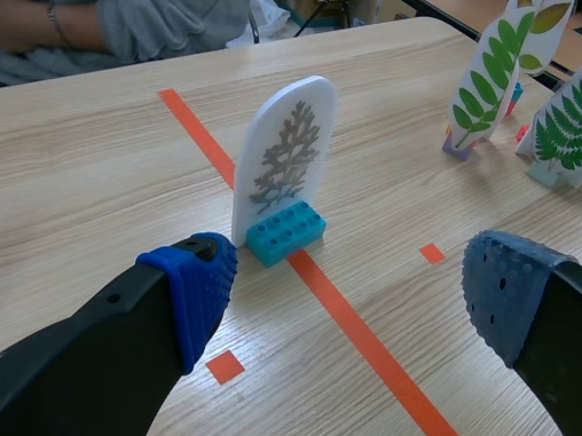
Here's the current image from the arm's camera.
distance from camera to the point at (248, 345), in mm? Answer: ~332 millimeters
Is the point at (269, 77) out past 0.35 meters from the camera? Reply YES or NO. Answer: YES
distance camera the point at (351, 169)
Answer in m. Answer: ~0.487 meters
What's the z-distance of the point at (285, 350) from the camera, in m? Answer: ~0.333 meters
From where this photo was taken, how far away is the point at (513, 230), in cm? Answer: ~45.8 centimeters
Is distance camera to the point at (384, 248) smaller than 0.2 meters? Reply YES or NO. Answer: NO
